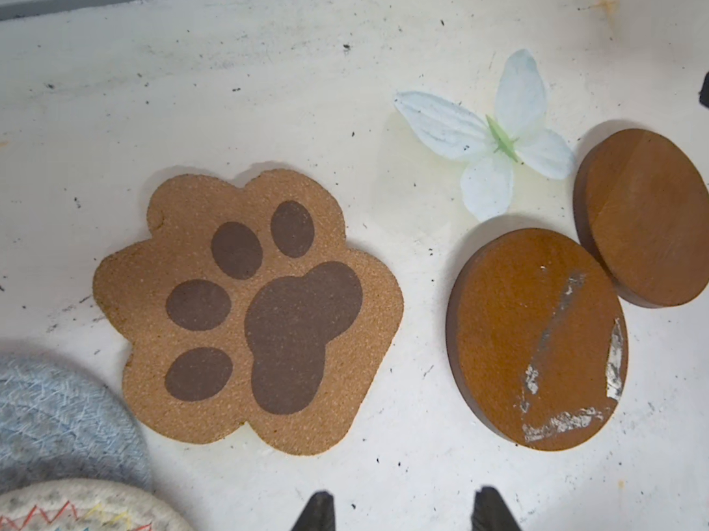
How far is the paw-shaped cork coaster at (255, 312) from where the picture was taken?
[a] 39.8 cm [b] 19.2 cm
Answer:
[b] 19.2 cm
Give your best guess for how wide the paw-shaped cork coaster at (255, 312) is.
[a] 56.4 cm [b] 123.8 cm [c] 25.7 cm [d] 11.7 cm
Answer:
[d] 11.7 cm
So how far away from us is the scratched brown disc at (536, 326) in this picture?
[a] 75.6 cm [b] 41.8 cm [c] 23.2 cm [d] 136.4 cm
Answer:
[c] 23.2 cm
Could you work out the distance between the scratched brown disc at (536, 326) and the paw-shaped cork coaster at (255, 312)?
[a] 14.1 cm [b] 8.6 cm [c] 23.0 cm [d] 5.3 cm
Answer:
[a] 14.1 cm
